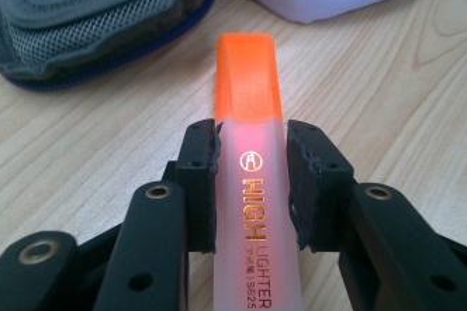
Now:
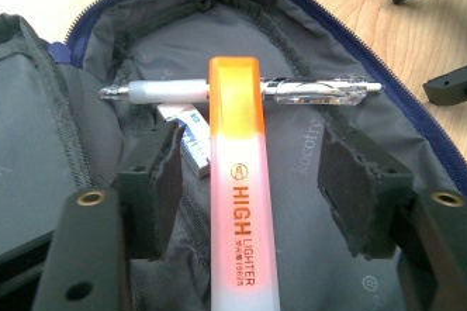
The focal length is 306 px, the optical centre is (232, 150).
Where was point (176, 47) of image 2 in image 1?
out of view
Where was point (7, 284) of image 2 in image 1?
on the gripper
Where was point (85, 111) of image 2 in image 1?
out of view
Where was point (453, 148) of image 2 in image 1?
out of view
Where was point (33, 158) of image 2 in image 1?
out of view
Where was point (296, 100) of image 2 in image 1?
out of view
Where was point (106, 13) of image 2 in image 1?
out of view
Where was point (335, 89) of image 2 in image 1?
out of view
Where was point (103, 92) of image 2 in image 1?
out of view
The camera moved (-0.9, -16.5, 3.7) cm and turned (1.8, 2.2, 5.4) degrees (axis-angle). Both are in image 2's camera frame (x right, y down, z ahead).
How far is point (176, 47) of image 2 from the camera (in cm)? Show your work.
Same point in image 1: out of view, so can't triangulate
Depth by eye ≈ 18.5 cm
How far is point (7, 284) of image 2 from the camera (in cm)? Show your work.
Same point in image 1: it moves with the camera, so can't triangulate
Depth by eye ≈ 6.4 cm
